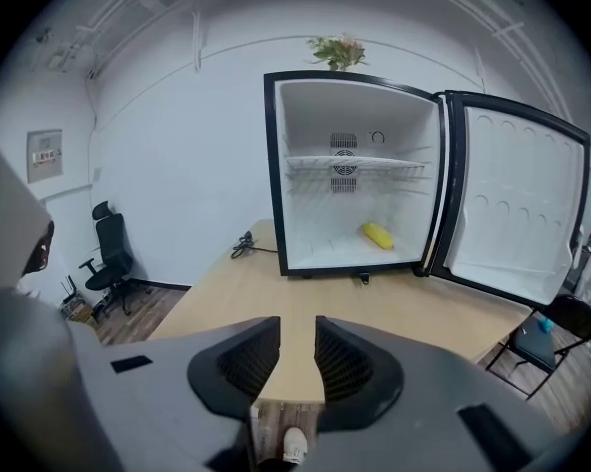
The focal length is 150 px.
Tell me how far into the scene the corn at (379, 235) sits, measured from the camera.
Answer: 42.4cm.
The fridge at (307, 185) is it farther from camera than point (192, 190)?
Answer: No.
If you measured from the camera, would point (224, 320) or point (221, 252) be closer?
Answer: Point (224, 320).
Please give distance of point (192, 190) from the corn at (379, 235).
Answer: 126.9cm.
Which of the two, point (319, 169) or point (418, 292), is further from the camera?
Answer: Point (319, 169).
